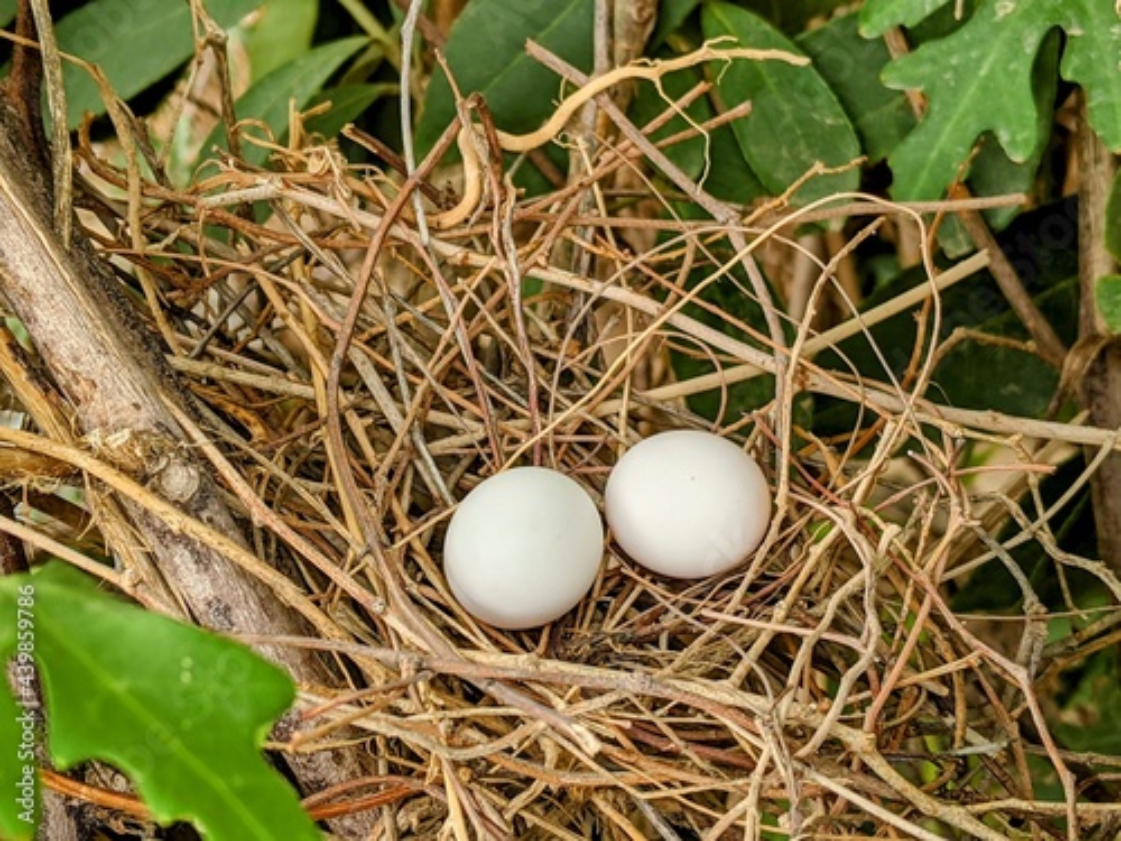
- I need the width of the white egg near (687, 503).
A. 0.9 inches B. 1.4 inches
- A.
